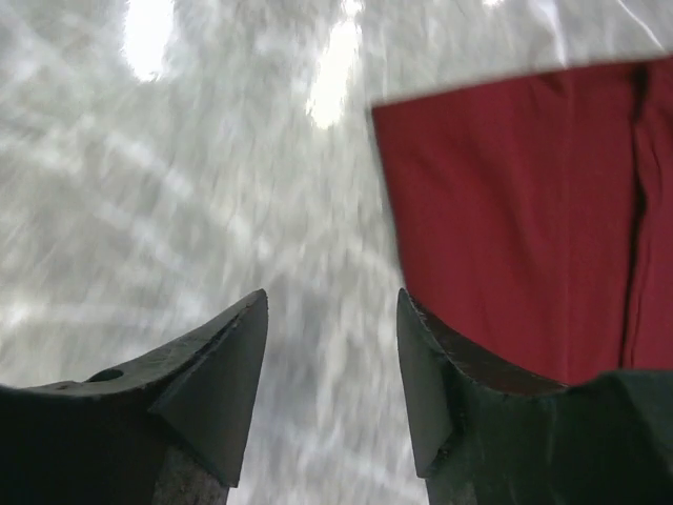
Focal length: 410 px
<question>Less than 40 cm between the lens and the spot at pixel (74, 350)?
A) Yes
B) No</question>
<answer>A) Yes</answer>
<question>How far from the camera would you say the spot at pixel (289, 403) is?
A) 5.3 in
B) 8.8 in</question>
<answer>B) 8.8 in</answer>
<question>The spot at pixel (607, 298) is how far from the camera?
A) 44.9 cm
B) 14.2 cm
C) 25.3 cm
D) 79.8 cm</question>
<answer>C) 25.3 cm</answer>
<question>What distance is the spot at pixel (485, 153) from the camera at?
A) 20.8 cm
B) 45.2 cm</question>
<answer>A) 20.8 cm</answer>
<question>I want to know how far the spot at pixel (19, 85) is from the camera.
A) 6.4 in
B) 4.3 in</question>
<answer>A) 6.4 in</answer>
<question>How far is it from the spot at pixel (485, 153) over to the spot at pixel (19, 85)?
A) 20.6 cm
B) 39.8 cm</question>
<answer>A) 20.6 cm</answer>
